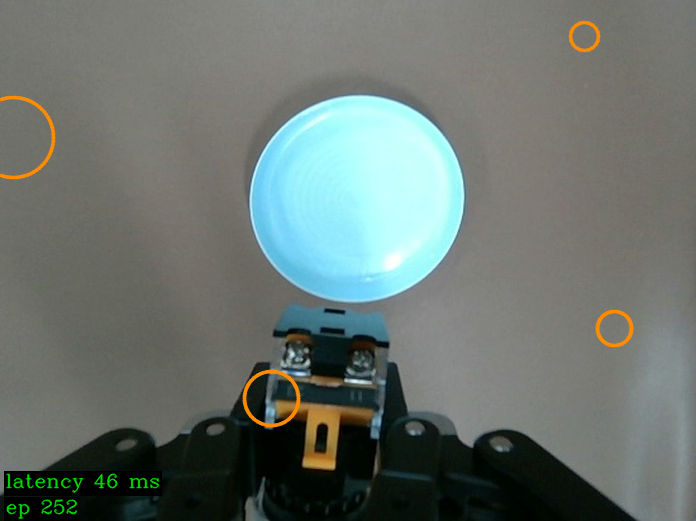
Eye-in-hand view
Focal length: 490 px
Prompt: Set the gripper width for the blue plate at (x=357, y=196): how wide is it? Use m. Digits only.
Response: 0.185

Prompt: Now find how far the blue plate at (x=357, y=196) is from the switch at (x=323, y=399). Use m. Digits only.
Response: 0.328

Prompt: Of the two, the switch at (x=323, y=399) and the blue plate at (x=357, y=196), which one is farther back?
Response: blue plate

